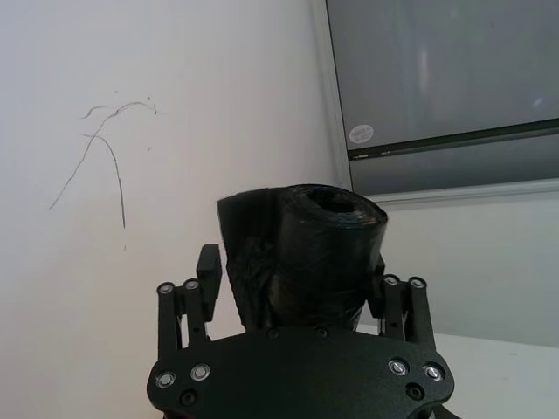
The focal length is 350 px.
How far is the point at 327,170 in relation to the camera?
91.5 cm

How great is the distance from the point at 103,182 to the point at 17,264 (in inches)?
4.28

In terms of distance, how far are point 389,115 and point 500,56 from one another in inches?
11.27

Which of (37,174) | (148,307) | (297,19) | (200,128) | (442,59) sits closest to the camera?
(37,174)

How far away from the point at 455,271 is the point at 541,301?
0.166 m

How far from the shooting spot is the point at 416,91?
35.96 inches

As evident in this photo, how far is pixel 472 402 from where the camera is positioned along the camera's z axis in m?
0.528

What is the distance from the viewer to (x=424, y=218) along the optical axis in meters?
0.743

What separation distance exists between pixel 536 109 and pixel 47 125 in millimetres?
991

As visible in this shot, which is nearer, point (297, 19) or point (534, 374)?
point (534, 374)

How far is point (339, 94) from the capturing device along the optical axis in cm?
99.0

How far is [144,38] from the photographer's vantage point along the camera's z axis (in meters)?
0.394

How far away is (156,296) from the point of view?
422 mm

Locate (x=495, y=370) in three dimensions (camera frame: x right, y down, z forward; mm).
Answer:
(388, 286, 609)

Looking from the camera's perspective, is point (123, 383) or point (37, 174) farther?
point (123, 383)

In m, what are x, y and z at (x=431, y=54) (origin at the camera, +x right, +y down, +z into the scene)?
(0.392, -0.402, 0.876)

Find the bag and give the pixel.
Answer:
(301,254)

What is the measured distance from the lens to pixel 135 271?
15.58 inches
